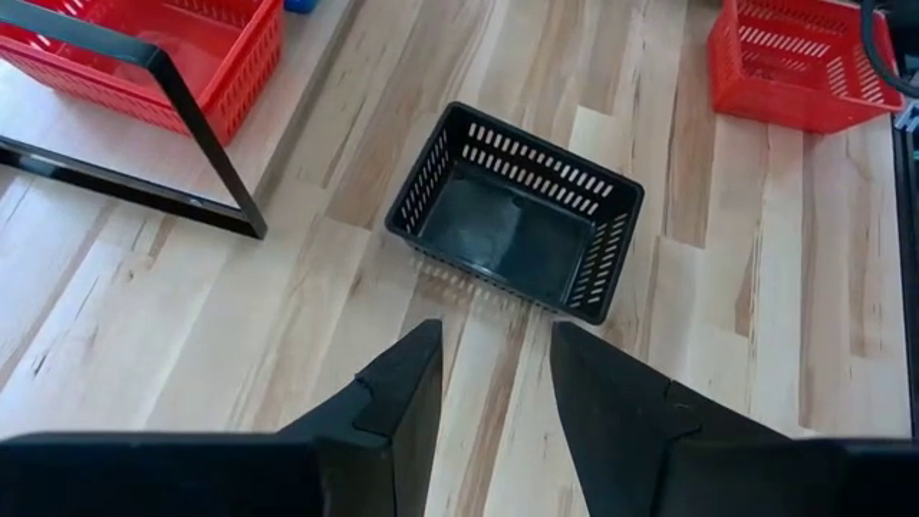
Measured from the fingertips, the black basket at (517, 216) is 27.9cm away.
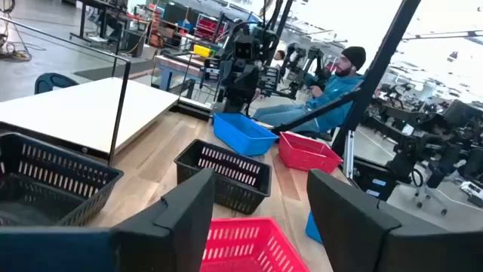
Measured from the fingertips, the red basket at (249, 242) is 23.3cm away.
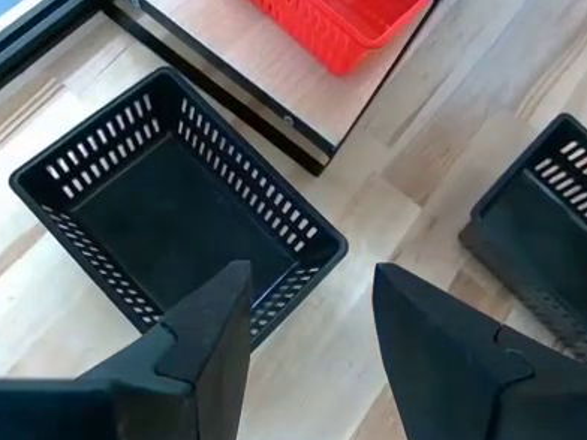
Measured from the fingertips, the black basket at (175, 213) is 22.5cm away.
